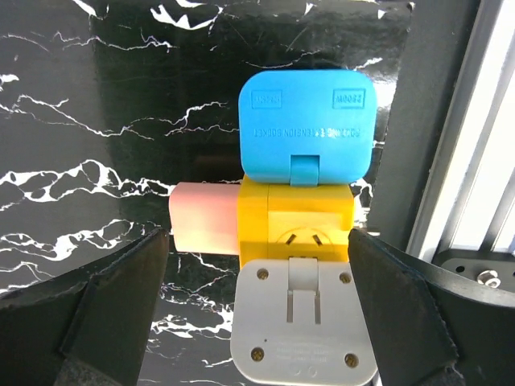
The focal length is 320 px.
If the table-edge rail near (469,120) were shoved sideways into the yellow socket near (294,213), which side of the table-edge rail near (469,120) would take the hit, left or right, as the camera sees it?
left
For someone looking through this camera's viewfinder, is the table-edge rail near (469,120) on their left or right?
right
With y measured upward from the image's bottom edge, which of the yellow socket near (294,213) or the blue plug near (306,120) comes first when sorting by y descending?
the blue plug
